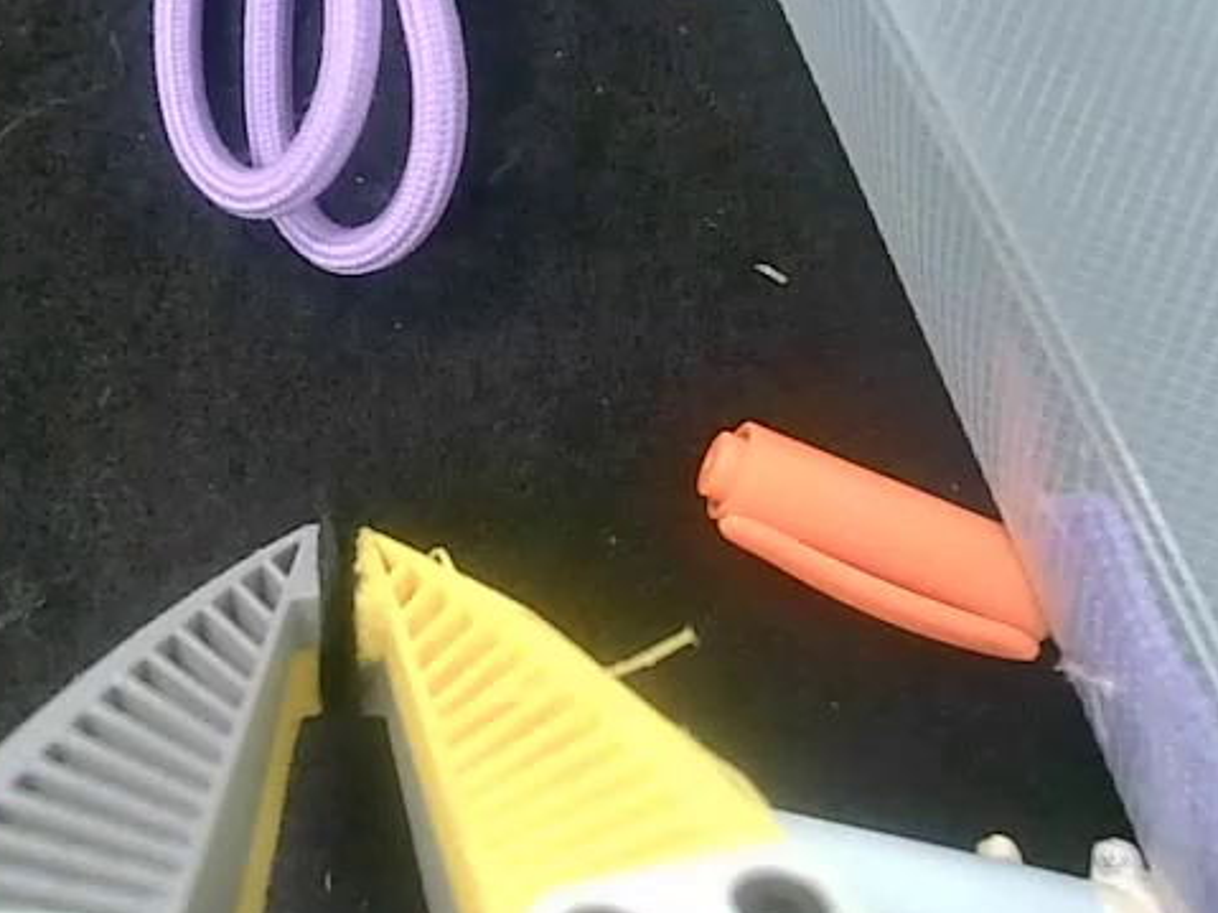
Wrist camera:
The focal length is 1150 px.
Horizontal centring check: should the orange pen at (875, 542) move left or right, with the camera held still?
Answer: left
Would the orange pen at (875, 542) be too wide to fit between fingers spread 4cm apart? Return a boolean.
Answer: false
